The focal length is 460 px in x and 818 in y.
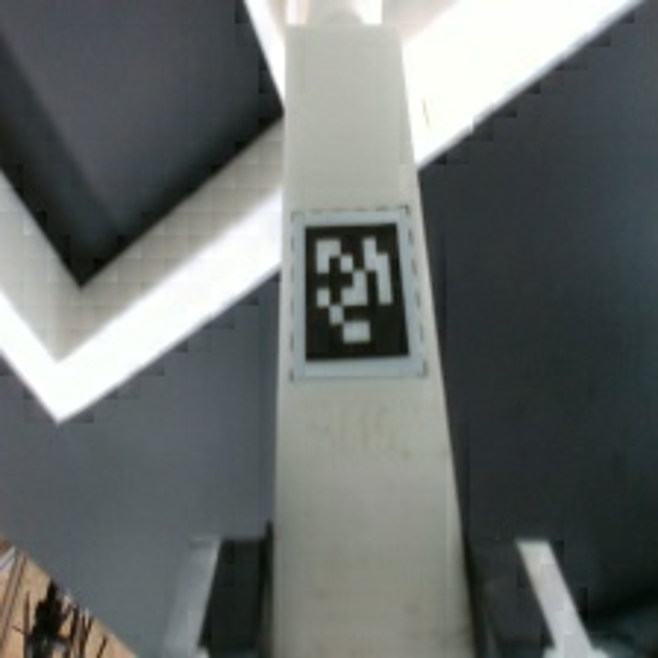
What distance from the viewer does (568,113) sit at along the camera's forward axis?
0.693 feet

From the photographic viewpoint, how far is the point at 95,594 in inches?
15.32

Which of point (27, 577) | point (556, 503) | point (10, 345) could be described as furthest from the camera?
point (27, 577)

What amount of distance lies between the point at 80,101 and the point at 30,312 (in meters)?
0.064

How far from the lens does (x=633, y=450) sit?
1.024ft

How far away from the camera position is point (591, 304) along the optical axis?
0.258 metres

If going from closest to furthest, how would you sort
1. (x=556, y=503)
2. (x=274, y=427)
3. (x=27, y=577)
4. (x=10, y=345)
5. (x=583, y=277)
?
(x=10, y=345), (x=583, y=277), (x=274, y=427), (x=556, y=503), (x=27, y=577)

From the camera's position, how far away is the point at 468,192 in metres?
0.228

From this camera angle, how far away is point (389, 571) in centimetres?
7.4

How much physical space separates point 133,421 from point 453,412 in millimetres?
204

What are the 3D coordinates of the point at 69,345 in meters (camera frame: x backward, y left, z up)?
(-0.230, 0.130, -0.006)

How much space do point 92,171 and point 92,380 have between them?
58 mm

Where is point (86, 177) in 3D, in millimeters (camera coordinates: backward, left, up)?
(-223, 118, 39)

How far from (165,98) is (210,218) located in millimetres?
35

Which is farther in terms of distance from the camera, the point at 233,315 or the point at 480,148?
the point at 233,315

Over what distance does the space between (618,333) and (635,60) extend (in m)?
0.100

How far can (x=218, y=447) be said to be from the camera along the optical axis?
0.309 m

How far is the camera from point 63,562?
36.8 centimetres

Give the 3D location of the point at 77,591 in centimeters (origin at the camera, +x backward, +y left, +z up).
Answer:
(-38.6, 21.2, -12.5)

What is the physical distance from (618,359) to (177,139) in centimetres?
25.6

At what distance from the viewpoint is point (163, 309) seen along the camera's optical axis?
0.215 meters

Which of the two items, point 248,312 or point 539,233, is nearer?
point 539,233

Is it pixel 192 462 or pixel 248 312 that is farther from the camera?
pixel 192 462
